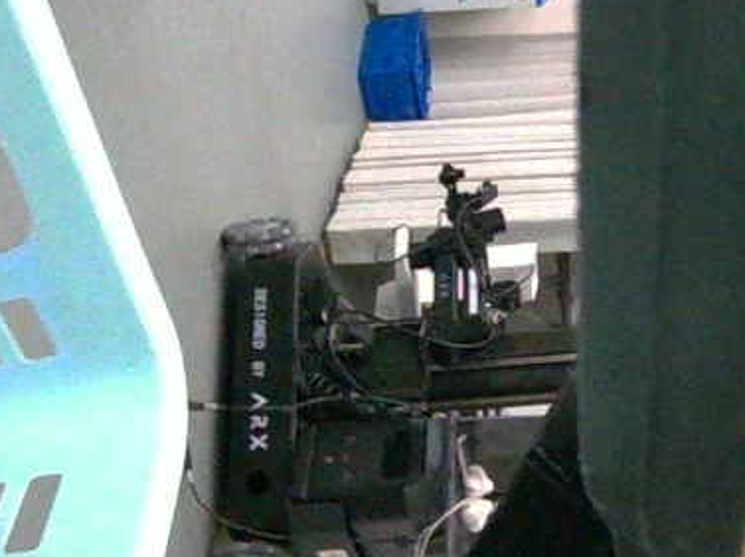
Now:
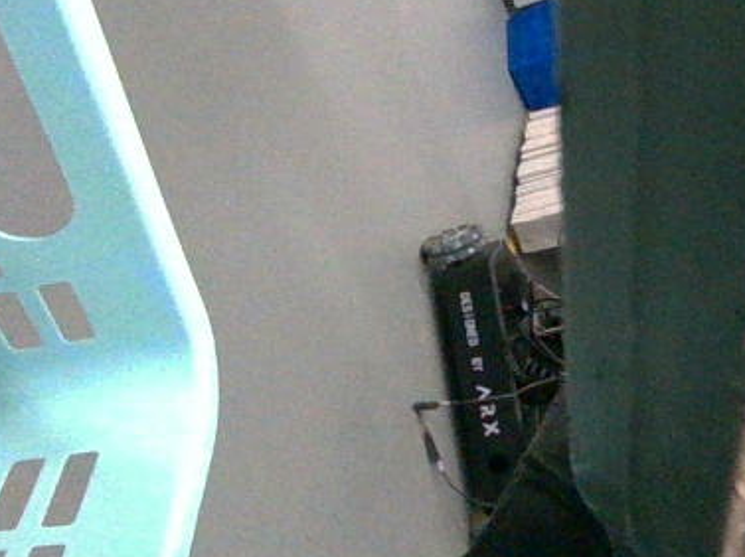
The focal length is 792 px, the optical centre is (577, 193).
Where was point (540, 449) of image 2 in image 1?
on the gripper
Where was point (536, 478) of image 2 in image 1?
on the gripper
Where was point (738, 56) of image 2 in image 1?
on the gripper
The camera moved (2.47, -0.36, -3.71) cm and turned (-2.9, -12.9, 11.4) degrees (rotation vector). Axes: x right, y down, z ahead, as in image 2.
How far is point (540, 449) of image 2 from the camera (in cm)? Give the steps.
Match in image 1: it moves with the camera, so can't triangulate
Depth ≈ 7.4 cm
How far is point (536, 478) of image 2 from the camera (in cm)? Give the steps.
Match in image 1: it moves with the camera, so can't triangulate
Depth ≈ 7.1 cm
